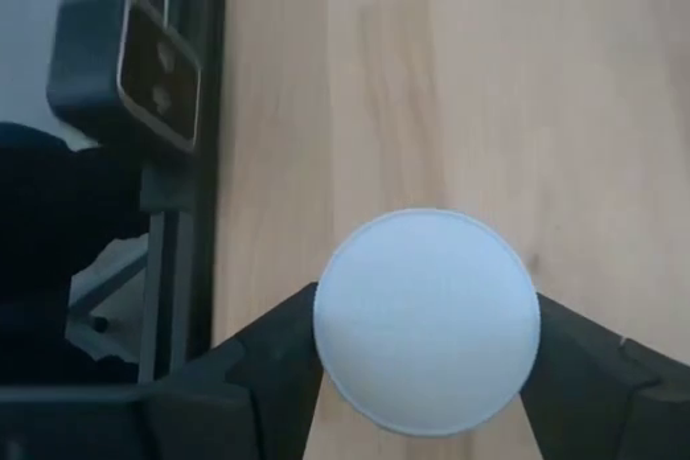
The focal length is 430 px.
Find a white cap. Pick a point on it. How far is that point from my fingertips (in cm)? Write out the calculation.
Where the fingertips would meet: pixel (412, 309), depth ~ 10.9 cm
White cap: pixel (427, 312), depth ~ 8.7 cm
Forward = object depth - fingertip depth = 8.7 - 10.9 = -2.2 cm
Right of the fingertips ~ 0.1 cm
Down from the fingertips ~ -0.3 cm
Total distance = sqrt(forward**2 + right**2 + down**2) = sqrt((-2.2)**2 + 0.1**2 + (-0.3)**2) = 2.2 cm
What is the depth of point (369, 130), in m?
0.18
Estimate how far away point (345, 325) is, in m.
0.09
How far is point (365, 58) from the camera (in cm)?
19.3
